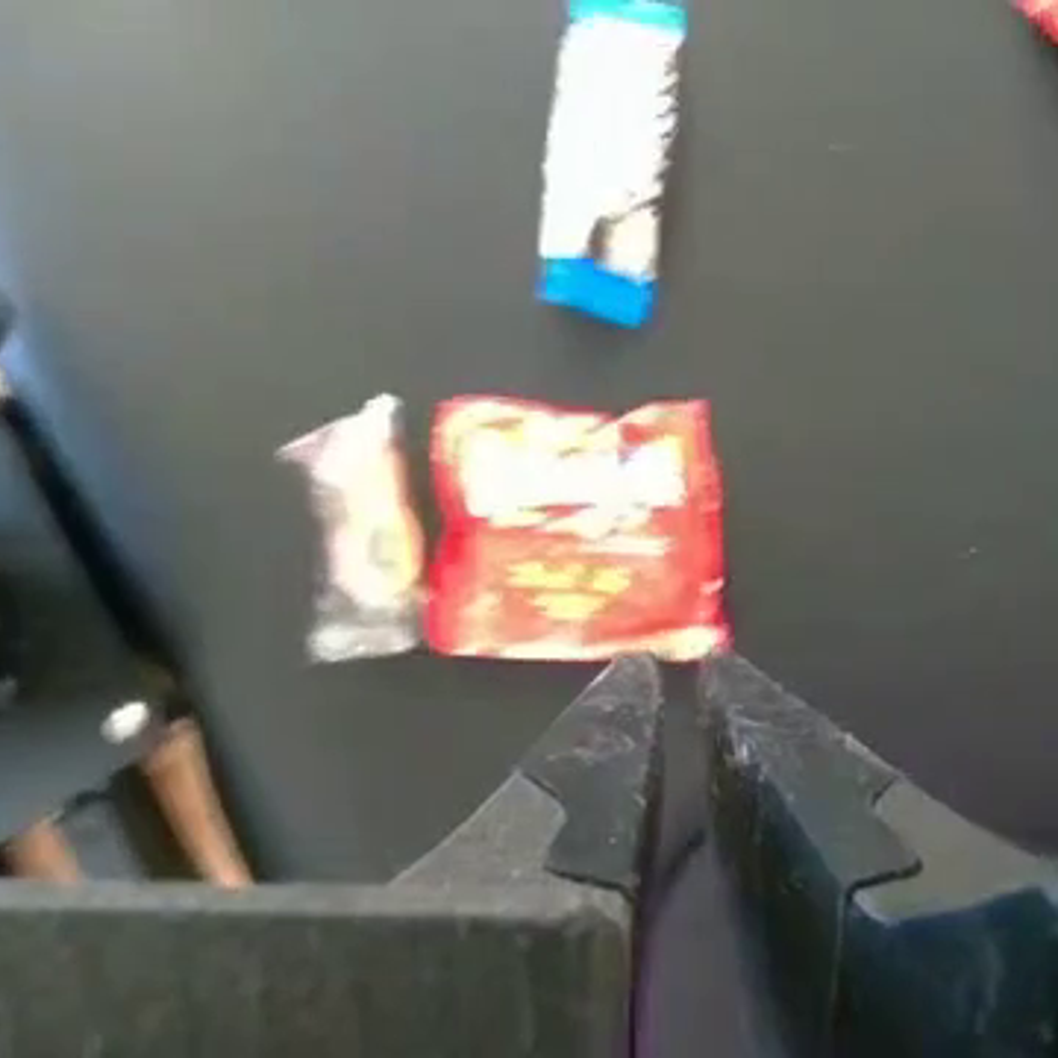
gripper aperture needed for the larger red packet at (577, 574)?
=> about 8.0 cm
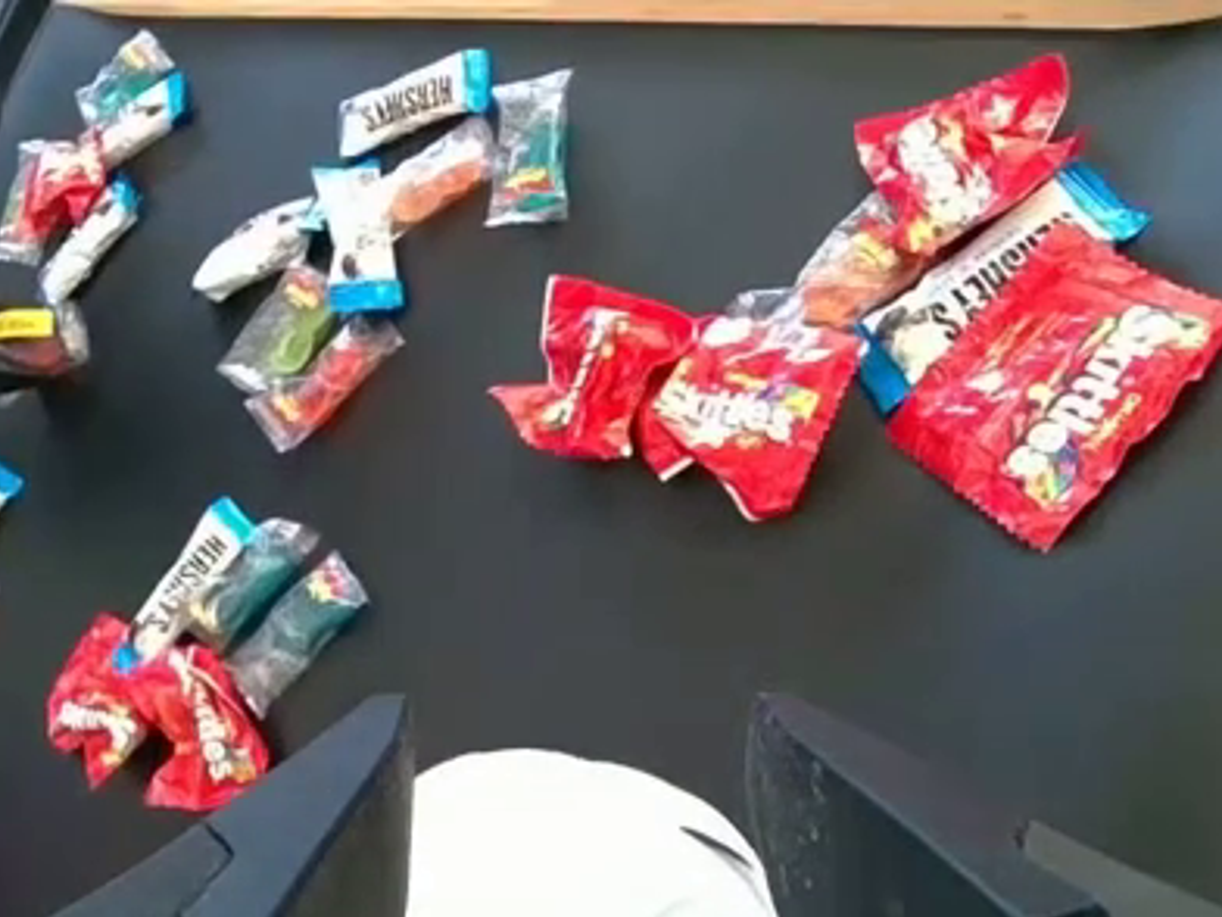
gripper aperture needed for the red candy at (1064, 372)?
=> about 8.2 cm
